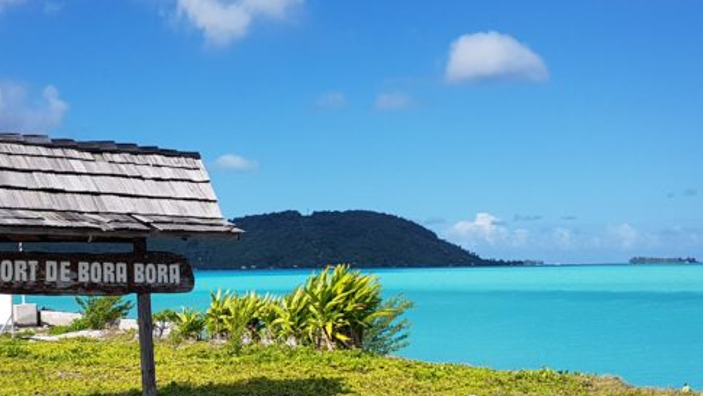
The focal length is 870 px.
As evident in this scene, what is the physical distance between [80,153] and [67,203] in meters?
1.11

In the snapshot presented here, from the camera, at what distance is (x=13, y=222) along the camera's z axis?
10.0 metres

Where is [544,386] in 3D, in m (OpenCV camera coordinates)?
(3.07, 3.05, 14.27)

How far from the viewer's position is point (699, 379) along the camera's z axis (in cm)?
3057

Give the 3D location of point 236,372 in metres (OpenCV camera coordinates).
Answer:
(-2.13, 3.23, 15.76)

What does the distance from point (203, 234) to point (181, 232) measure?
1.00ft

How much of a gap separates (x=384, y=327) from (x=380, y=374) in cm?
588

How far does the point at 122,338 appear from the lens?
22.5 meters

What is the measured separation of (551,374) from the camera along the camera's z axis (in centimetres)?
1569

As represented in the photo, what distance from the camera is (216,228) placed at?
1200 cm

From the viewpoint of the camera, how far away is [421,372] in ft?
51.7

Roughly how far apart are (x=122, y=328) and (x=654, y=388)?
615 inches

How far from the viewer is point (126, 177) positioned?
12.0 m

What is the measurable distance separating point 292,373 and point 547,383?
4.40 m

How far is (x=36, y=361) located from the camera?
17.0 m

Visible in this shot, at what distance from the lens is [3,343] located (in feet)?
66.8

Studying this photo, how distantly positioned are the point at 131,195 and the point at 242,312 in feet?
31.6

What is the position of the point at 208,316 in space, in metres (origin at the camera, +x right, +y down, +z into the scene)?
(-3.82, 3.16, 22.54)
